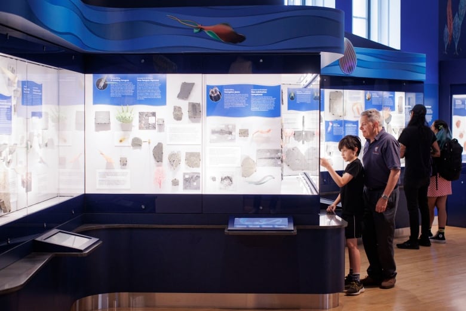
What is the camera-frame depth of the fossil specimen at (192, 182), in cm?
501.6
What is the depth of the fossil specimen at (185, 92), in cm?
497.7
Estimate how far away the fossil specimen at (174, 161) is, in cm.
500.8
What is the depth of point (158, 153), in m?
5.004
